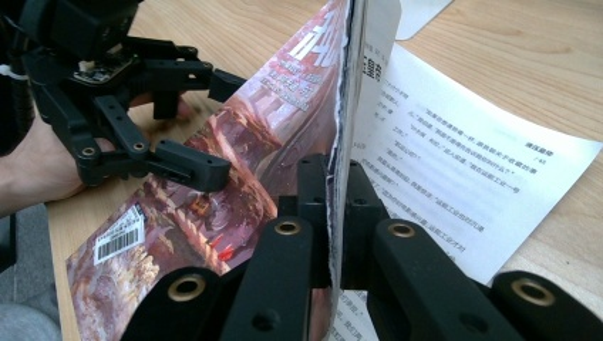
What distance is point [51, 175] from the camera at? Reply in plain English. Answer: The camera is 22.0cm from point [51, 175].
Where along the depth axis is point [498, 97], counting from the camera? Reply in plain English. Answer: Point [498, 97] sits about 19.2cm away.
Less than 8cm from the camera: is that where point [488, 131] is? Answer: No.
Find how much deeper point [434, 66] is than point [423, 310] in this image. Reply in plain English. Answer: 16.8cm behind.
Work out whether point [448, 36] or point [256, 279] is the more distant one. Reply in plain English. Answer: The farther one is point [448, 36].
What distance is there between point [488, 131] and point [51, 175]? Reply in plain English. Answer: 29.4cm or so.
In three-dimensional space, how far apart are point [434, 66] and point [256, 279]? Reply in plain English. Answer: approx 21.5cm
